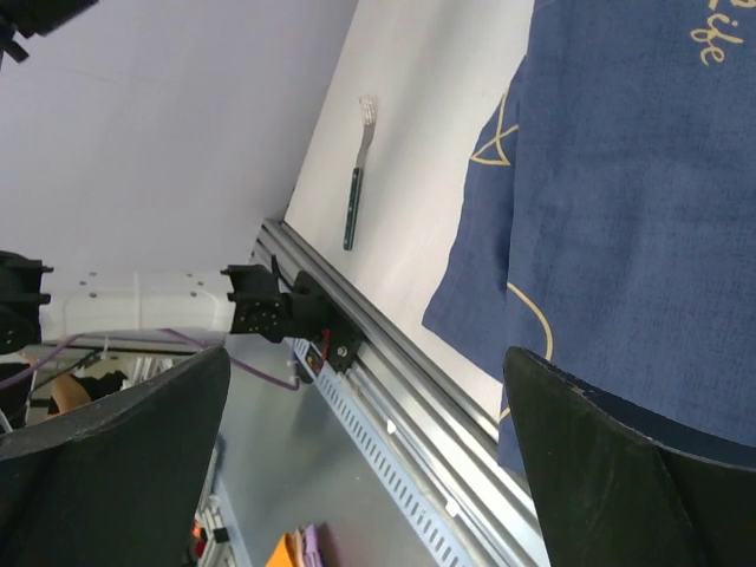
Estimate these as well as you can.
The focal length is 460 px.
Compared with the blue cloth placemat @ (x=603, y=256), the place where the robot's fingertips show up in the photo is lower.
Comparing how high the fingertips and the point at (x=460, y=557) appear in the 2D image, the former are higher.
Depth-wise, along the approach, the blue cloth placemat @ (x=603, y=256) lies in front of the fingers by 16.5 centimetres.
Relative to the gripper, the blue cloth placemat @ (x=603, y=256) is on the right.
